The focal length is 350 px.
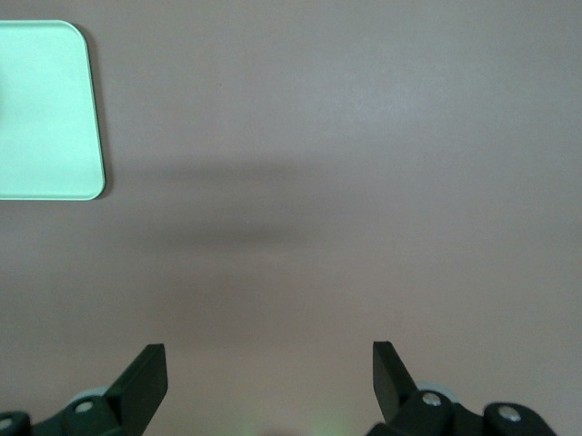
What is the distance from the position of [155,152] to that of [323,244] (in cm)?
30.8

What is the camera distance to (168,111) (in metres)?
0.539

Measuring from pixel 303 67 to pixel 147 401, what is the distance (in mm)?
486

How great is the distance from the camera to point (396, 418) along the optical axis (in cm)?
9.6

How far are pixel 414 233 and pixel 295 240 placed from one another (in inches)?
7.59

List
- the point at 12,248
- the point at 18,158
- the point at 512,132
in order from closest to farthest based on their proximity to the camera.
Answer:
the point at 512,132, the point at 18,158, the point at 12,248

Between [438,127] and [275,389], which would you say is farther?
[275,389]

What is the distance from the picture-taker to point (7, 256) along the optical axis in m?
0.616

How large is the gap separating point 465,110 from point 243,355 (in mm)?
551

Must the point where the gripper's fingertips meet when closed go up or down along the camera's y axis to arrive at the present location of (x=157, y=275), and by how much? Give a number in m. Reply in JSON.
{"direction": "down", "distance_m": 0.038}

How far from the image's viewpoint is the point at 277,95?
52.5 cm

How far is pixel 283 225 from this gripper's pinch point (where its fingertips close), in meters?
0.415

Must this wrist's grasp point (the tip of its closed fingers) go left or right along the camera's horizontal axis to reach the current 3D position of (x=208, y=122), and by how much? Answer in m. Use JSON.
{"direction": "left", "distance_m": 0.119}

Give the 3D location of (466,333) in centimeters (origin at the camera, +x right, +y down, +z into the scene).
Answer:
(30.0, 19.9, 60.7)

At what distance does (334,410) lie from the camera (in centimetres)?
66.2

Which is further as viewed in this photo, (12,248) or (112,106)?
(12,248)

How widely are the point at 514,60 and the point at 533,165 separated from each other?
15.7 cm

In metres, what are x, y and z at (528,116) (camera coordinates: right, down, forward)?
(0.347, -0.152, 0.513)

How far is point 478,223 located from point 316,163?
0.905ft

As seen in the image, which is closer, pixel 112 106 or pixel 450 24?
pixel 450 24

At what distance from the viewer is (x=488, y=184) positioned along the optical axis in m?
0.541

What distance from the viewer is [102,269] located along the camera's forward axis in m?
0.613

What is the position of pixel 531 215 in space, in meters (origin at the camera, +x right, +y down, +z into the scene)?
(0.375, -0.006, 0.549)

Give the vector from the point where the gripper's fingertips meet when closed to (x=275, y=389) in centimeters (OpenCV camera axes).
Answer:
(-2.3, 25.9, 49.3)

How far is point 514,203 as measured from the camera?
546 mm

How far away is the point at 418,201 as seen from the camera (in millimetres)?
553

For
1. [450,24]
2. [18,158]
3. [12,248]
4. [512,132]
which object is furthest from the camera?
[12,248]
